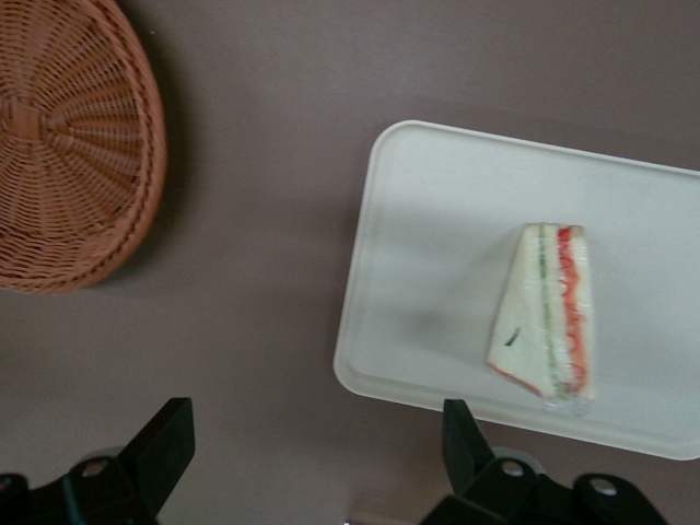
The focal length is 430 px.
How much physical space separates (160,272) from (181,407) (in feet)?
1.04

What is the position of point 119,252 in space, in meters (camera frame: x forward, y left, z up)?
(0.358, 0.198, 0.014)

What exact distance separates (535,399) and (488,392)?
0.05 m

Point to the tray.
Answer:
[438,219]

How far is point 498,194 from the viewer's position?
14.29 inches

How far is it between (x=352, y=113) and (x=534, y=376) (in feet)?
0.84

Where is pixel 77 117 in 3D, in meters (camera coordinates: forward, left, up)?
(0.366, 0.240, 0.131)

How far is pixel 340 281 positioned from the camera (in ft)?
1.32

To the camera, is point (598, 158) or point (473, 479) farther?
point (598, 158)

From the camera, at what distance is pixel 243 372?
1.465 feet

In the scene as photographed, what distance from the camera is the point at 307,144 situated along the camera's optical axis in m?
0.37

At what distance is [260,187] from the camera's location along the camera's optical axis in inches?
15.10

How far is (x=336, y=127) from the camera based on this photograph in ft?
1.18

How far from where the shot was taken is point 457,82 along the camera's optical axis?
1.116ft

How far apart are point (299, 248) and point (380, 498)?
0.30 metres

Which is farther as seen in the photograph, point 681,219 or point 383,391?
point 383,391

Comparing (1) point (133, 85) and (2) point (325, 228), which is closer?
(1) point (133, 85)

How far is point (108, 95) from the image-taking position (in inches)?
14.08
